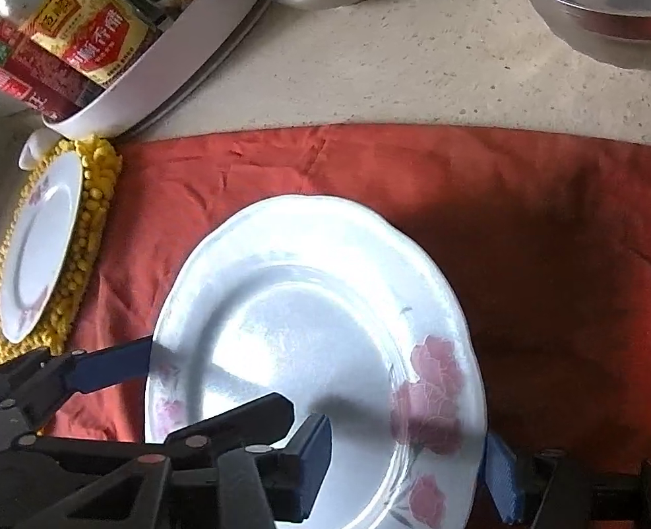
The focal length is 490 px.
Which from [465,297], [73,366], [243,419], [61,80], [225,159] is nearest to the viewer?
[243,419]

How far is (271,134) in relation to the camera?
0.30 m

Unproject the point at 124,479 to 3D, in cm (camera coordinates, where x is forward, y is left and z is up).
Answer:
(7.9, 3.8, -3.8)

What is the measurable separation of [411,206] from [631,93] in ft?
0.40

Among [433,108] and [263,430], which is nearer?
[263,430]

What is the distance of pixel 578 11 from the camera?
15.6cm

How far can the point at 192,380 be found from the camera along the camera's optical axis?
0.678 ft

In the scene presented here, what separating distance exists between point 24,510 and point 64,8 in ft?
1.03

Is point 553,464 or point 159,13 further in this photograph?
point 159,13

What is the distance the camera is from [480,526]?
0.15 meters

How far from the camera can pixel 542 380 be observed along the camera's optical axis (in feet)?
0.53

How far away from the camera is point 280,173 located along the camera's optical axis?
27.8 cm

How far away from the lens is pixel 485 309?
186 millimetres

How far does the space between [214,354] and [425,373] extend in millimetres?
105

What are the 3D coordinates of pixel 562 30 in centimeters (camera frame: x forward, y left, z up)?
(18.1, -9.9, 10.7)

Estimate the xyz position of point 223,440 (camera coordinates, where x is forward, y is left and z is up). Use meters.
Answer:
(0.123, 0.028, -0.046)

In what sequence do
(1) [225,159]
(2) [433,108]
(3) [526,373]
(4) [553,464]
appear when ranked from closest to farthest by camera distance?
(4) [553,464], (3) [526,373], (2) [433,108], (1) [225,159]

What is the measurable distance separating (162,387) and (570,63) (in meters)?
0.25

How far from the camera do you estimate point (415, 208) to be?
0.711 feet

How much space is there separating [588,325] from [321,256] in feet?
0.33

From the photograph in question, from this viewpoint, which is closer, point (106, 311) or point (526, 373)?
point (526, 373)

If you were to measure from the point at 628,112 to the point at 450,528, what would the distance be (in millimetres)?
192

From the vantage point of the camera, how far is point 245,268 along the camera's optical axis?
186mm
